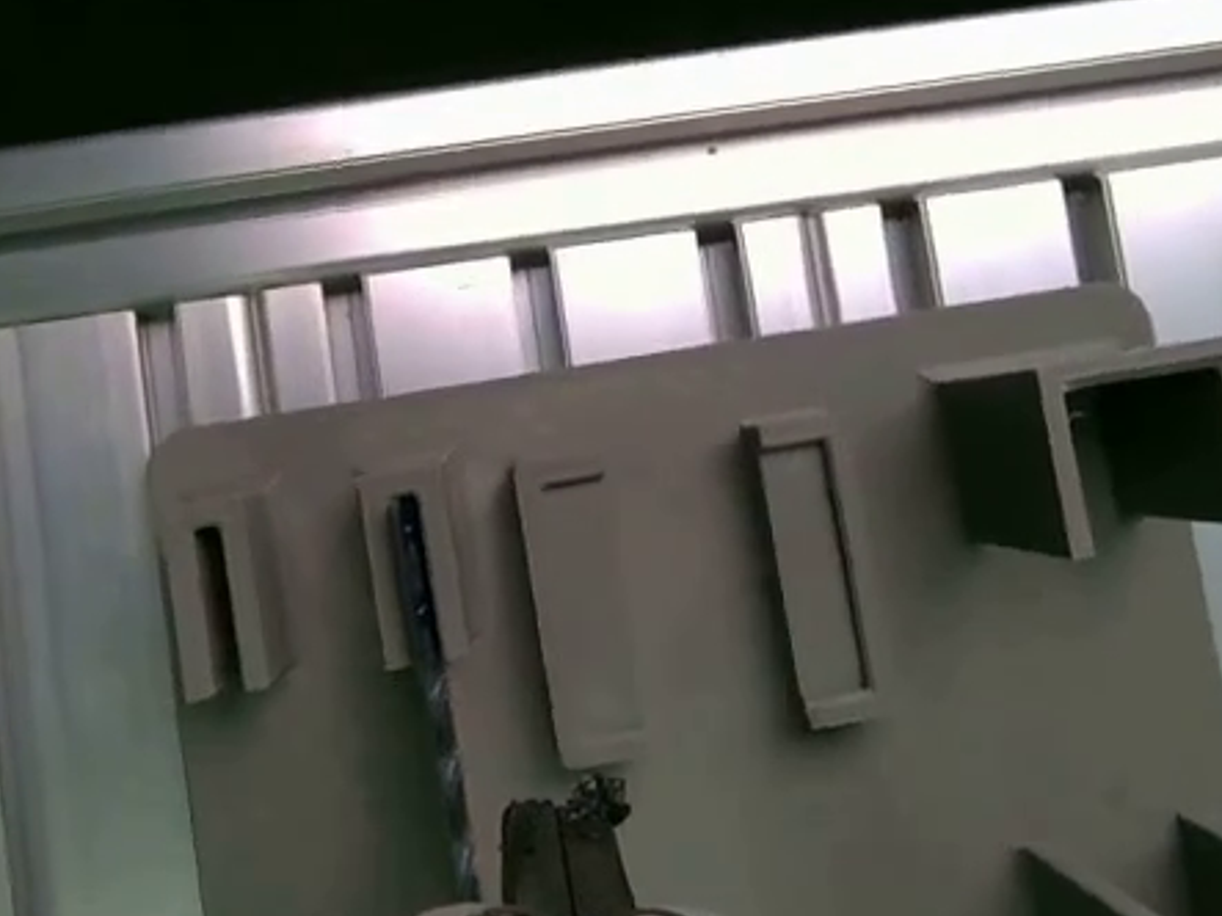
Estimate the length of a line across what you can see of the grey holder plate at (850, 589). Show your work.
Real span ≈ 20.7 cm
Opposite edges: (192, 787), (1212, 651)
Span in pixels = √((1212 − 192)² + (787 − 651)²) = 1029 px
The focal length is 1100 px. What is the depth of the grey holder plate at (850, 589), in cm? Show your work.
Depth = focal length × real span ÷ span in pixels = 1100 × 20.7 ÷ 1029 = 22.1 cm
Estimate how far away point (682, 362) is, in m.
0.22
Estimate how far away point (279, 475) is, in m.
0.22
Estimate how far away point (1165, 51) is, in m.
0.23
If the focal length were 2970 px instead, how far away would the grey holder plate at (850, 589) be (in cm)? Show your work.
Depth = focal length × real span ÷ span in pixels = 2970 × 20.7 ÷ 1029 = 59.7 cm
